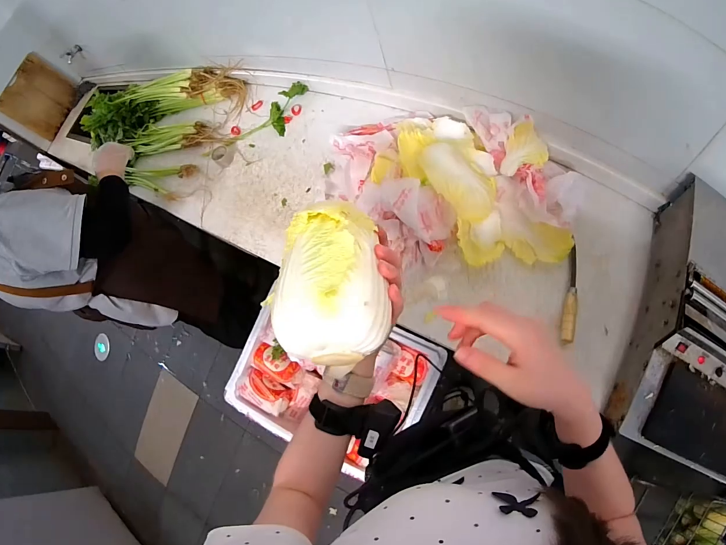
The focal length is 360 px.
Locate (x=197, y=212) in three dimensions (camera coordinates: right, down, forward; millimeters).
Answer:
(-398, -151, 791)

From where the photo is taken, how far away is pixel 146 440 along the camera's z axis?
5.066 ft

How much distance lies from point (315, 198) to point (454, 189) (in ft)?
0.961

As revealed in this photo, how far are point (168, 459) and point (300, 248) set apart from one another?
183.5 cm

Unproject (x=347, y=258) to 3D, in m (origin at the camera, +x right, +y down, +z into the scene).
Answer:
(-0.012, -0.011, 0.287)

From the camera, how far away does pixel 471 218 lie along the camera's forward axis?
1.896 ft

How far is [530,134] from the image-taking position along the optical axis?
58.1cm

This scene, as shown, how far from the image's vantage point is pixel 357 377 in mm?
374

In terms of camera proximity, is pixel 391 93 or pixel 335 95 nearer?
pixel 391 93

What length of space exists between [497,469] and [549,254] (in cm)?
37.2

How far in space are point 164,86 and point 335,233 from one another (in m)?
0.938

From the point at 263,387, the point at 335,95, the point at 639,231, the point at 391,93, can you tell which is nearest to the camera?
the point at 639,231

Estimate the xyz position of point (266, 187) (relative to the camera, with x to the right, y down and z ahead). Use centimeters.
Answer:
(-21.2, -19.1, 76.1)

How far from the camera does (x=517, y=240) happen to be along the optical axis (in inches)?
23.51

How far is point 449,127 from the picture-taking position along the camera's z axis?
64.3 centimetres

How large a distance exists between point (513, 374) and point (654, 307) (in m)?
0.416

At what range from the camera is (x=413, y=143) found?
597 millimetres

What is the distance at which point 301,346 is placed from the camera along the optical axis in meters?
0.286

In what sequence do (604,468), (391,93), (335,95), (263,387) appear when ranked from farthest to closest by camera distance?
(263,387) → (335,95) → (391,93) → (604,468)

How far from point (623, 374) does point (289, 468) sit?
0.550 m

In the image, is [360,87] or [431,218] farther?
[360,87]

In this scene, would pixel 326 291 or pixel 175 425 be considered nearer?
pixel 326 291

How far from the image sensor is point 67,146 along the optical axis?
1100mm
